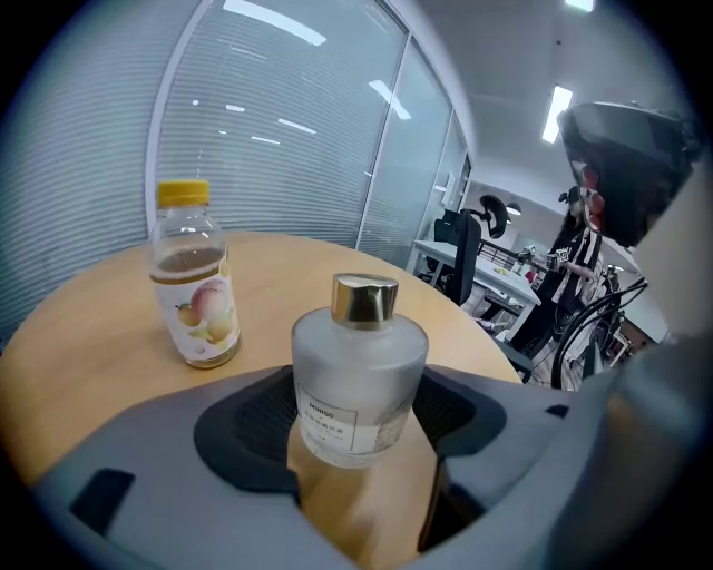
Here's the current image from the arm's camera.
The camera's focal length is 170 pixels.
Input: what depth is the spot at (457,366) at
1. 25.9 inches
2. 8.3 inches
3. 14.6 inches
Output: 2
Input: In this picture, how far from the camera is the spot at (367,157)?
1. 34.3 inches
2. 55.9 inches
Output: 1
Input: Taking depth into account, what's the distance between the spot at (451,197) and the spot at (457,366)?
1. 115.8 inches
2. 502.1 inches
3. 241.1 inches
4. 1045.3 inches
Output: 1
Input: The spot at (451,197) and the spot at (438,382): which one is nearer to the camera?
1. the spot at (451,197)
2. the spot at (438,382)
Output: 2
